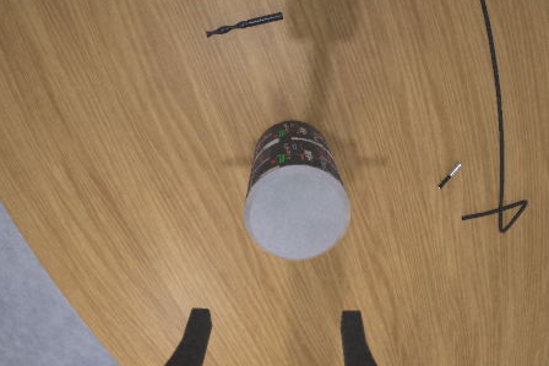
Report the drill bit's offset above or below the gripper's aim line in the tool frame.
Jog 10.9 centimetres up.
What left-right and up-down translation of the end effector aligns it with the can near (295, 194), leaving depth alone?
0.7 centimetres right and 0.9 centimetres up, roughly.
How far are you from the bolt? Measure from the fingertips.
26.9 centimetres.
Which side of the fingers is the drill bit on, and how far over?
3.3 centimetres left or so.
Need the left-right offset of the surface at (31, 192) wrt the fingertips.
About 27.0 centimetres left, I think.
